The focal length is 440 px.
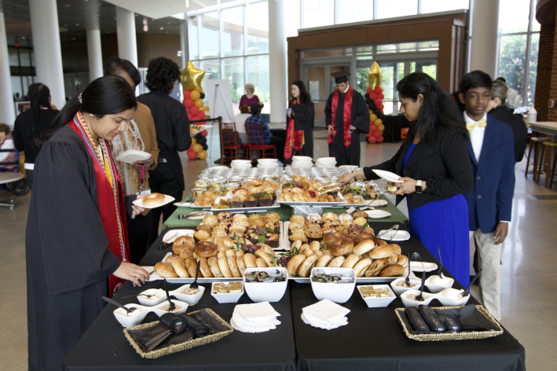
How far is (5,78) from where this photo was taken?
14.8 metres

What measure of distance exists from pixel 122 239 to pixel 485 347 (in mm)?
1426

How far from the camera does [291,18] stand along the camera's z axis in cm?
1619

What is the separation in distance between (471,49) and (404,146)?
9.36 metres

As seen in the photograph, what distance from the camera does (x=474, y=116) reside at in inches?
98.6

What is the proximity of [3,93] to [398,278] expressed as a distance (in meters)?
16.6

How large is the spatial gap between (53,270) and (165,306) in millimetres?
432

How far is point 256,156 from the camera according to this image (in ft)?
27.4

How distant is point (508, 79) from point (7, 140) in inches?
488

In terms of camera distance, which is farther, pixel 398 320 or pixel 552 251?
pixel 552 251

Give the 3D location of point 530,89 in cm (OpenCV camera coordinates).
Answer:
(704, -269, 1215)

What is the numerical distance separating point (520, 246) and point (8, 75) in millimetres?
16320

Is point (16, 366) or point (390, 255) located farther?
point (16, 366)

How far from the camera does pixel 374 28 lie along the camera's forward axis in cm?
1337

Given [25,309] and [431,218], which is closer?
[431,218]

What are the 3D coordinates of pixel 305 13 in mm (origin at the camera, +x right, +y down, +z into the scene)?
(972, -6247, 15872)

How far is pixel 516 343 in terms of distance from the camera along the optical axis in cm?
123

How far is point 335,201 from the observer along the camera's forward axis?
281cm

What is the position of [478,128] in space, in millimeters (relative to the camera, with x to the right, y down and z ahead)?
(1134, -324, 2475)

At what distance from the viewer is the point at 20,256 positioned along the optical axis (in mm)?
4202

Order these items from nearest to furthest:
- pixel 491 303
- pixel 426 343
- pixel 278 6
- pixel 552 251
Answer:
pixel 426 343, pixel 491 303, pixel 552 251, pixel 278 6

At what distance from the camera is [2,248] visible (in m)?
4.43

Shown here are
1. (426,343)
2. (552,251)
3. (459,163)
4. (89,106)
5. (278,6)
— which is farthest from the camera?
(278,6)
